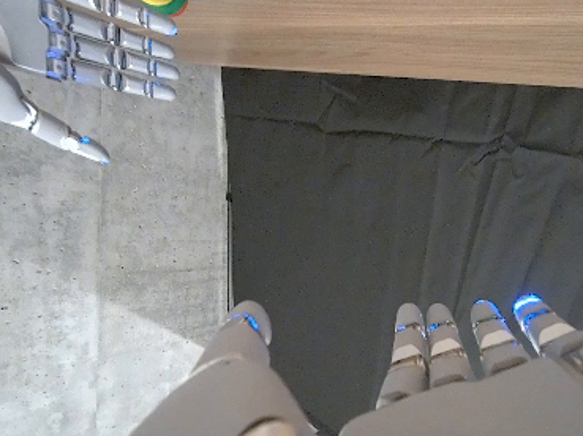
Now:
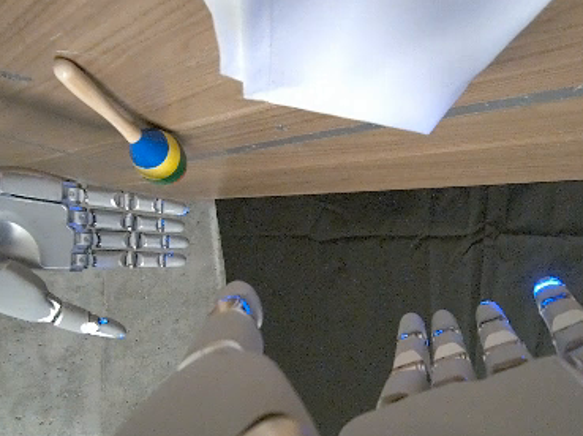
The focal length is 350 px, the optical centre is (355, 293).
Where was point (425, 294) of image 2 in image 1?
[428, 204]
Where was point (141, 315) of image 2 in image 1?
[138, 183]
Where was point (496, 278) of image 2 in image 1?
[504, 197]
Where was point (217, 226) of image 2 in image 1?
[221, 102]
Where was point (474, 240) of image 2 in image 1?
[489, 151]
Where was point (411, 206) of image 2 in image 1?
[429, 103]
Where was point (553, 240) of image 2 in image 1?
[569, 161]
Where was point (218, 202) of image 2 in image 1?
[225, 71]
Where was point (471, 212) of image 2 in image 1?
[492, 118]
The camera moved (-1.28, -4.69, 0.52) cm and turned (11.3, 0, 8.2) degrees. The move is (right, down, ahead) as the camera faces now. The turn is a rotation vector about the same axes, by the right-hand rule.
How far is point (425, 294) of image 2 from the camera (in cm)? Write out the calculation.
In image 1: (428, 204)
Lens distortion: small, but non-square pixels can throw off triangulation
Depth ≈ 71.4 cm
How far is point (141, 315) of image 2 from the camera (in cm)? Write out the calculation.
In image 1: (138, 183)
Lens distortion: small, but non-square pixels can throw off triangulation
Depth ≈ 86.5 cm
